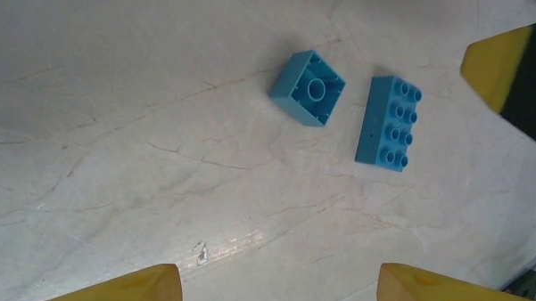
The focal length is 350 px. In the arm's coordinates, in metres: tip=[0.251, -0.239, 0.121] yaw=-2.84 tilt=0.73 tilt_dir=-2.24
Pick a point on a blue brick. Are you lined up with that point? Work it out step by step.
Blue brick: pixel (308, 89)
Spot straight below the gripper: (156, 210)
Gap right in the picture ~ 0.078 m
Gap up in the picture ~ 0.062 m
Picture right, in the arm's axes = (cos(yaw), sin(yaw)) = (cos(-2.84), sin(-2.84)) = (-0.955, -0.297)
Picture up, in the arm's axes = (-sin(yaw), cos(yaw)) = (0.297, -0.955)
Move = gap right * picture right + gap up * picture up = 0.078 * (-0.955, -0.297) + 0.062 * (0.297, -0.955) = (-0.056, -0.082) m
New position = tip + move = (0.251, -0.239) + (-0.056, -0.082) = (0.195, -0.321) m
Length of the move = sqrt((-0.056)**2 + (-0.082)**2) = 0.099 m
Lined up (within 0.02 m)? 0.099 >= 0.02, so no
